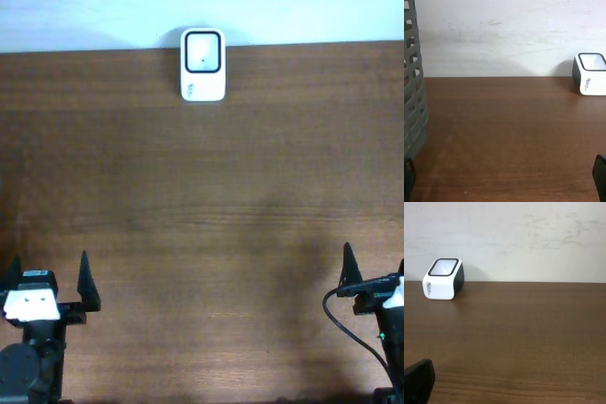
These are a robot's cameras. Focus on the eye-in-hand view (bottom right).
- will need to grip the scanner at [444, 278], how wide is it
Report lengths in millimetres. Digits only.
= 119
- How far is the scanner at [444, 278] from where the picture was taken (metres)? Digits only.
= 0.503
